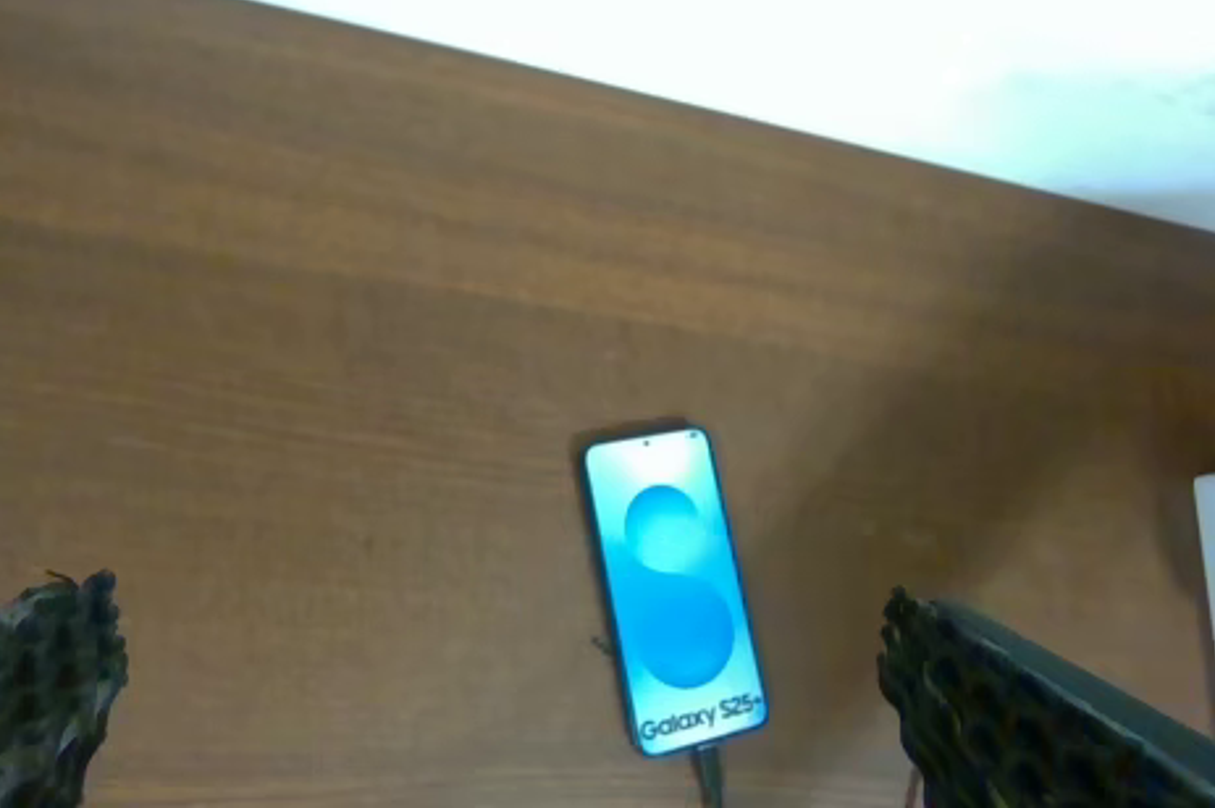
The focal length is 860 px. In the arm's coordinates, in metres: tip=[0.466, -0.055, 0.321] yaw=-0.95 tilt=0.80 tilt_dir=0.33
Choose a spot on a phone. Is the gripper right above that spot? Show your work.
Phone: at (694, 693)
Going straight down, the gripper lands at: (319, 609)
Offset right in the image ~ 0.190 m
Offset up in the image ~ -0.041 m
Image right, in the arm's axes = (cos(yaw), sin(yaw)) = (cos(-0.95), sin(-0.95)) = (0.582, -0.813)
Image up, in the arm's axes = (-sin(yaw), cos(yaw)) = (0.813, 0.582)
Move = offset right * image right + offset up * image up = 0.190 * (0.582, -0.813) + (-0.041) * (0.813, 0.582) = (0.077, -0.178) m
Goal = tip + move = (0.466, -0.055) + (0.077, -0.178) = (0.543, -0.233) m
Distance to move = sqrt(0.077**2 + (-0.178)**2) = 0.194 m
Lined up (within 0.02 m)? 0.194 >= 0.02, so no
